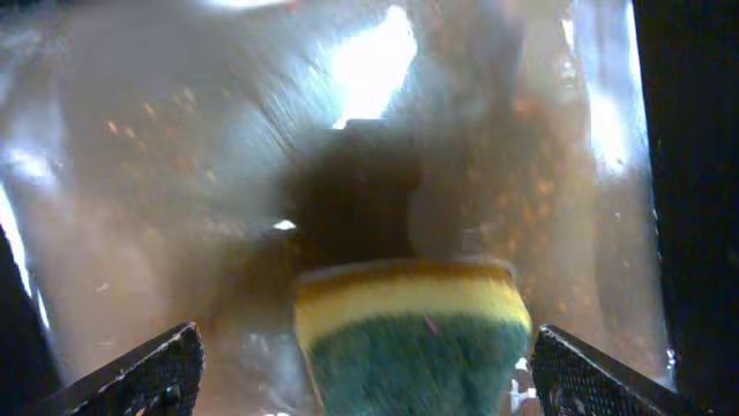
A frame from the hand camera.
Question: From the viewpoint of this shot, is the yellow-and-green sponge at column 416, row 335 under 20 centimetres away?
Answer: yes

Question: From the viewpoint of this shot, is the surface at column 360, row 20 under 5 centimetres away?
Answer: no

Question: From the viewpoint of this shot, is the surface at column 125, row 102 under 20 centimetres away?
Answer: yes

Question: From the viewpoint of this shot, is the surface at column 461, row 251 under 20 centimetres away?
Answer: yes

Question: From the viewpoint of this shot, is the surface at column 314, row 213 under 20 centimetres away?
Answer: yes

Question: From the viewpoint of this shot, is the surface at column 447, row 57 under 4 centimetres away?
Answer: no

